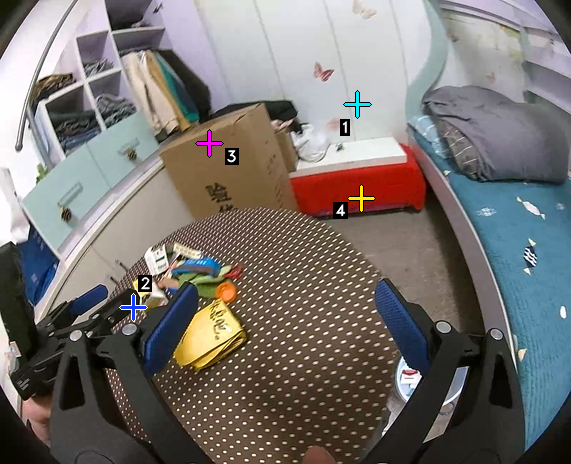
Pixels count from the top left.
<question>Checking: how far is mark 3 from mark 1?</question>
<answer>Taking depth into account, mark 3 and mark 1 are 959mm apart.</answer>
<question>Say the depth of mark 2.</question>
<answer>Relative to the camera, mark 2 sits at a depth of 141mm.</answer>
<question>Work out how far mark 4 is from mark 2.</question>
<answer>A straight line from mark 4 to mark 2 would be 1255mm long.</answer>
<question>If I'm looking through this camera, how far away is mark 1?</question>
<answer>Relative to the camera, mark 1 sits at a depth of 1199mm.</answer>
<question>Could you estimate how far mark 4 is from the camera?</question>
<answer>Looking through the camera, mark 4 is about 1241mm away.</answer>
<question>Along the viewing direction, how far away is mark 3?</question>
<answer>From the viewpoint of this photo, mark 3 is 777mm away.</answer>
